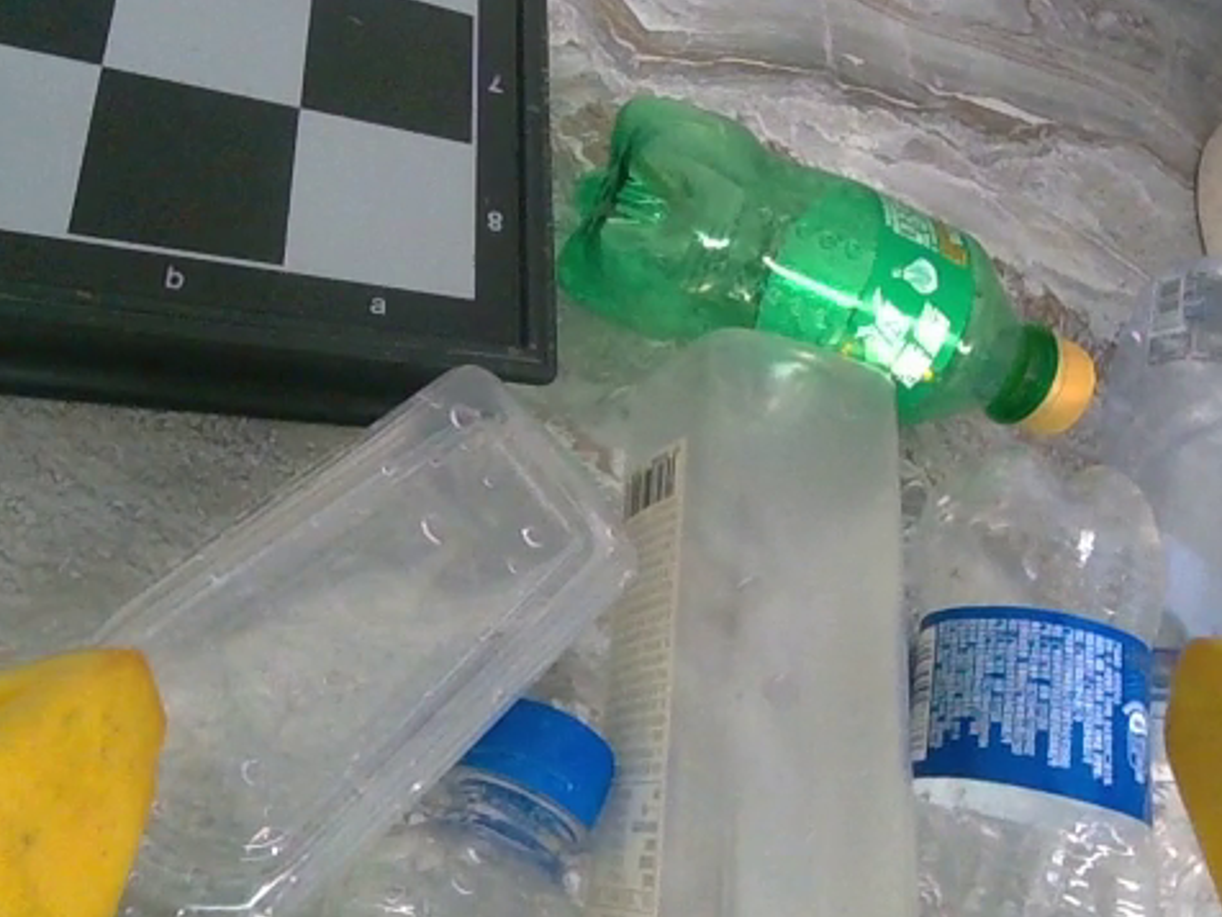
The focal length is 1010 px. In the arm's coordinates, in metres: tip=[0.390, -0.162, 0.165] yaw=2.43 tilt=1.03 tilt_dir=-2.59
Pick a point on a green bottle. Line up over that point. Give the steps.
Green bottle: at (709, 232)
Spot straight below the gripper: (404, 780)
Offset right in the picture ~ 0.061 m
Offset up in the picture ~ 0.125 m
Picture right, in the arm's axes = (cos(yaw), sin(yaw)) = (cos(2.43), sin(2.43)) = (-0.757, 0.653)
Picture up, in the arm's axes = (-sin(yaw), cos(yaw)) = (-0.653, -0.757)
Move = offset right * picture right + offset up * picture up = 0.061 * (-0.757, 0.653) + 0.125 * (-0.653, -0.757) = (-0.128, -0.055) m
New position = tip + move = (0.390, -0.162) + (-0.128, -0.055) = (0.262, -0.217) m
Distance to move = sqrt((-0.128)**2 + (-0.055)**2) = 0.139 m
Lined up to begin with (within 0.02 m)? 0.139 >= 0.02, so no
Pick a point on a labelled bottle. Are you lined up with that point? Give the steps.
Labelled bottle: at (1033, 563)
Spot straight below the gripper: (404, 780)
Offset right in the picture ~ 0.151 m
Offset up in the picture ~ 0.055 m
Picture right, in the arm's axes = (cos(yaw), sin(yaw)) = (cos(2.43), sin(2.43)) = (-0.757, 0.653)
Picture up, in the arm's axes = (-sin(yaw), cos(yaw)) = (-0.653, -0.757)
Move = offset right * picture right + offset up * picture up = 0.151 * (-0.757, 0.653) + 0.055 * (-0.653, -0.757) = (-0.150, 0.057) m
New position = tip + move = (0.390, -0.162) + (-0.150, 0.057) = (0.240, -0.105) m
Distance to move = sqrt((-0.150)**2 + 0.057**2) = 0.160 m
Lined up (within 0.02 m)? 0.160 >= 0.02, so no
